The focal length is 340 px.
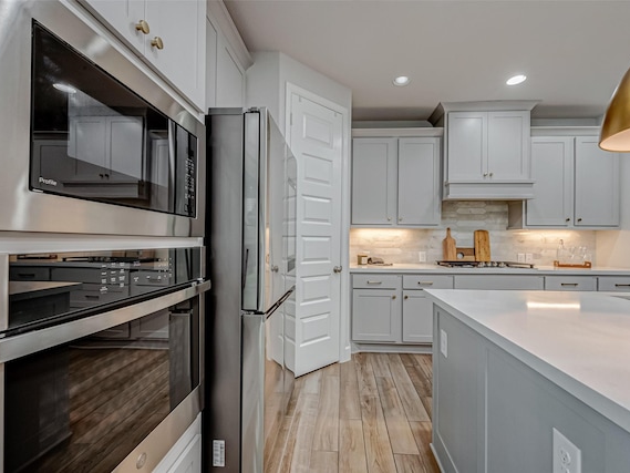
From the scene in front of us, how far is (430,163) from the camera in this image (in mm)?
3748

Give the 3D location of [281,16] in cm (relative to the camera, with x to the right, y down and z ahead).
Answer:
(-22, -147, 230)

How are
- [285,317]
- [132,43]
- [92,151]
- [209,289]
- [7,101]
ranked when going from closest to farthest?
[7,101]
[92,151]
[132,43]
[209,289]
[285,317]

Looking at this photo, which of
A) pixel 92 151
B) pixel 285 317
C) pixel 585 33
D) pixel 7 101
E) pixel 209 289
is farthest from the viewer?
pixel 585 33

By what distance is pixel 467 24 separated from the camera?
91.7 inches

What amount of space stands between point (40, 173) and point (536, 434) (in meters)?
1.22

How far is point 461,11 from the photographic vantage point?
2191 millimetres

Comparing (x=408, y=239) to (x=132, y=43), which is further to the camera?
(x=408, y=239)

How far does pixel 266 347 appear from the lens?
139cm

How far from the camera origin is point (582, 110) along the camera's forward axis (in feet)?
12.2

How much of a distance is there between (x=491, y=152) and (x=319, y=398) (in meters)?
2.98

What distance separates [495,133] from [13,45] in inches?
155

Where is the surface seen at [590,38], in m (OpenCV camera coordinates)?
(2.03, -1.46, 2.45)

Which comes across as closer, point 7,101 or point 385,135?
point 7,101

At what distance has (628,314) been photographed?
1.27 m

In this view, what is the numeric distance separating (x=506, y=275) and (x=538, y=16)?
2.22m

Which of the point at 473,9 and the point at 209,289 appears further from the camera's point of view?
the point at 473,9

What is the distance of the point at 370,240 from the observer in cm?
407

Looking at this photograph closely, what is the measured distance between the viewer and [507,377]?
40.5 inches

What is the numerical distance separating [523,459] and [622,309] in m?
0.86

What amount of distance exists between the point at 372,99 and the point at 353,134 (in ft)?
1.35

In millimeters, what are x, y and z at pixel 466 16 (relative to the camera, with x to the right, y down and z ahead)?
(1007, -1459, 2234)

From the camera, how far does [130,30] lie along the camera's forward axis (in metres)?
0.79
